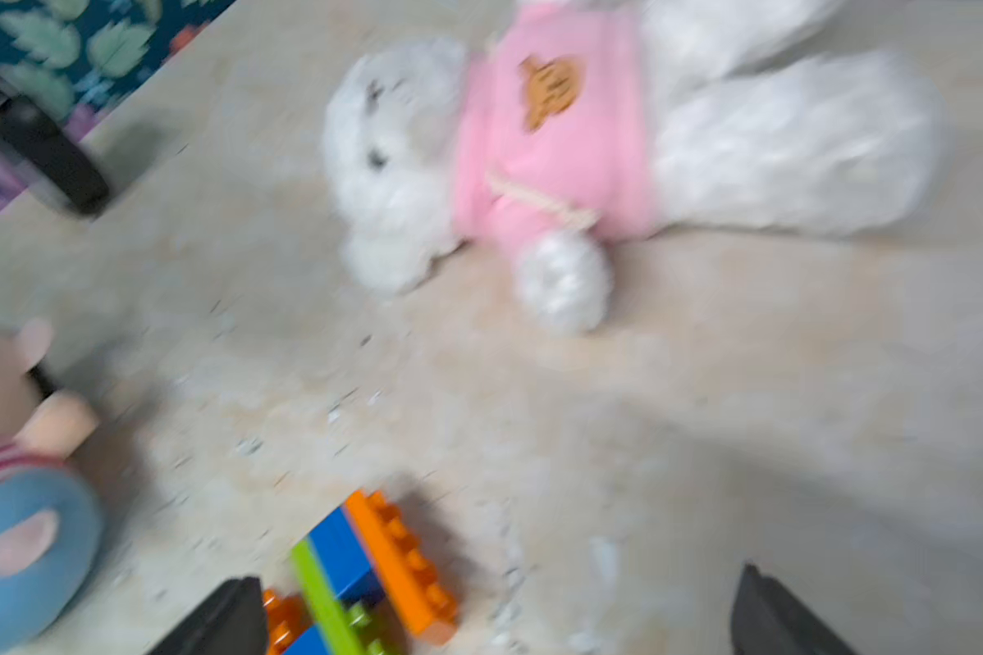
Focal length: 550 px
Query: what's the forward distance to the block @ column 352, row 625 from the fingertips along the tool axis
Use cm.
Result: 7.2 cm
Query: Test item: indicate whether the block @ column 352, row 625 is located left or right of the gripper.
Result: Left
